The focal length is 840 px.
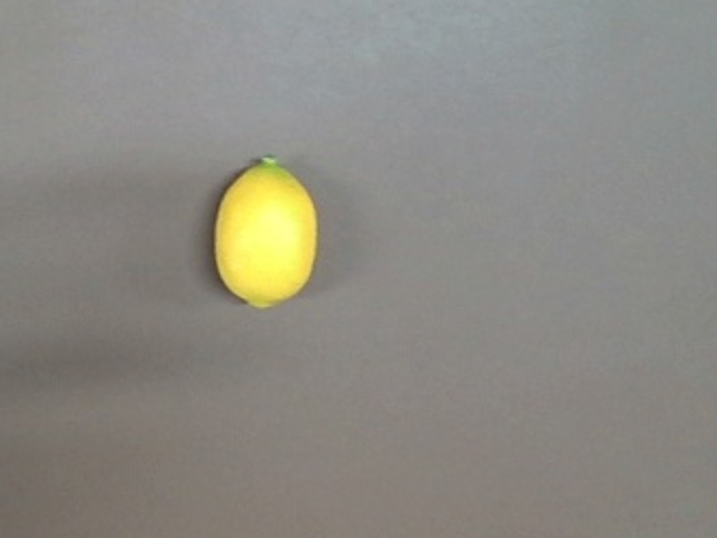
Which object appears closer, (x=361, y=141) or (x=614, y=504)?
(x=361, y=141)

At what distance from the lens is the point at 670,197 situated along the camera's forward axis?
1.930 ft

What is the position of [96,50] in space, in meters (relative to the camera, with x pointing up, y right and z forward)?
(0.135, -0.163, 0.515)

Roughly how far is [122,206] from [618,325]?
0.34 metres

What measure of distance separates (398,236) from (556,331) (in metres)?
0.13

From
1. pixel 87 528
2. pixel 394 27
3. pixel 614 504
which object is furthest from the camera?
pixel 614 504

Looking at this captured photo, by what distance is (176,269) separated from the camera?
54.9 cm

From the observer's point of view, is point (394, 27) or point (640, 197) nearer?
point (394, 27)

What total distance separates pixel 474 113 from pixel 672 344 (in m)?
0.21

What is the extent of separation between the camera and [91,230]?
53.6 centimetres

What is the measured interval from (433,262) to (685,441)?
0.23 metres

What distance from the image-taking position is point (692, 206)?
1.942 ft

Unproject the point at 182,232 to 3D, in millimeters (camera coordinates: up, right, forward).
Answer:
(24, -116, 546)

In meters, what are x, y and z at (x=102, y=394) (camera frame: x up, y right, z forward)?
(-0.086, -0.177, 0.558)

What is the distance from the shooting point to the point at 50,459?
0.56 m

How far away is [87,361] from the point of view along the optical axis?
1.811 ft

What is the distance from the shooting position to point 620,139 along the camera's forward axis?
1.888 ft

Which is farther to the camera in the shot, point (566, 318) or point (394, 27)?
point (566, 318)

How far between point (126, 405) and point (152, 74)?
221 millimetres

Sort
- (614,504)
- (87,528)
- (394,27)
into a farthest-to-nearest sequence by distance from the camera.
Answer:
1. (614,504)
2. (87,528)
3. (394,27)

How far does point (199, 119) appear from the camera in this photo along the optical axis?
1.750 feet

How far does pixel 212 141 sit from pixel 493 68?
0.18 meters

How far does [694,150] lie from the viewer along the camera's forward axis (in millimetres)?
584
